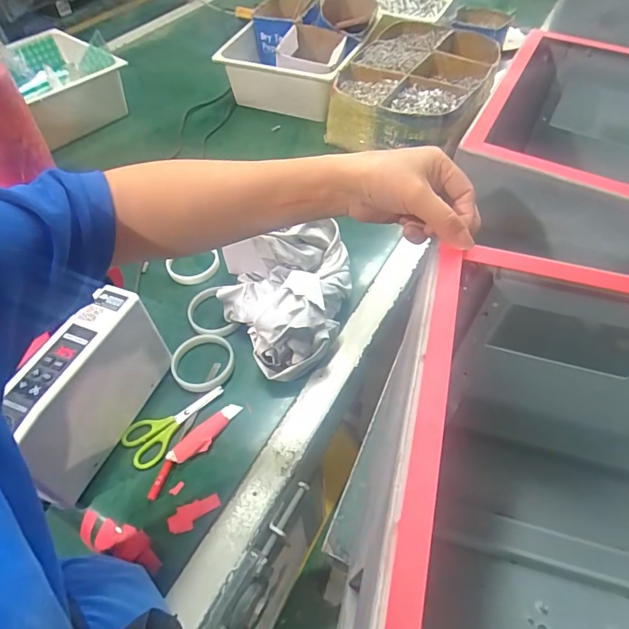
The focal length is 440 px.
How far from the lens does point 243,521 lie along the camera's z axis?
492 mm

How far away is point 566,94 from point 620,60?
6.7 cm

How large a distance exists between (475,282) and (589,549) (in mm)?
347

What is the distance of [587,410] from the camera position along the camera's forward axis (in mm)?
434

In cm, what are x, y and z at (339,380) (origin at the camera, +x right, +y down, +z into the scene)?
(3.4, 8.7, 59.2)

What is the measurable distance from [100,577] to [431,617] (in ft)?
1.03

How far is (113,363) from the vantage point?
53.7cm

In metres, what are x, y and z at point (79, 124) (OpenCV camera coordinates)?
(-0.568, -0.461, 1.049)

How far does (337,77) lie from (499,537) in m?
0.87

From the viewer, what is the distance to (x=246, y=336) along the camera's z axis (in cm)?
63.3

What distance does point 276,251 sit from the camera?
589 millimetres

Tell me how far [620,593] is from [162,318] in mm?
639

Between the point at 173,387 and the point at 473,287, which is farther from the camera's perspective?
the point at 173,387

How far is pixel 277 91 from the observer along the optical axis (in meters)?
0.95

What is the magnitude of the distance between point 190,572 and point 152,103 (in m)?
0.97

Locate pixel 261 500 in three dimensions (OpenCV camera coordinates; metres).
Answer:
(-0.059, 0.208, 0.505)

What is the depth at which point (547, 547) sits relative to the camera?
47.3 centimetres

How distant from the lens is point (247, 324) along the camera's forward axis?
0.63m

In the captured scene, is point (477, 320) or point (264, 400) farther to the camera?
point (264, 400)

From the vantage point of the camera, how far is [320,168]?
0.30 m

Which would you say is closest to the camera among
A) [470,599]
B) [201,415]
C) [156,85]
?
[470,599]

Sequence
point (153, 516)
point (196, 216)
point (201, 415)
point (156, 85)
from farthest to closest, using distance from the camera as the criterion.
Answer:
point (156, 85) → point (201, 415) → point (153, 516) → point (196, 216)

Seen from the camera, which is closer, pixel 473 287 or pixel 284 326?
pixel 473 287
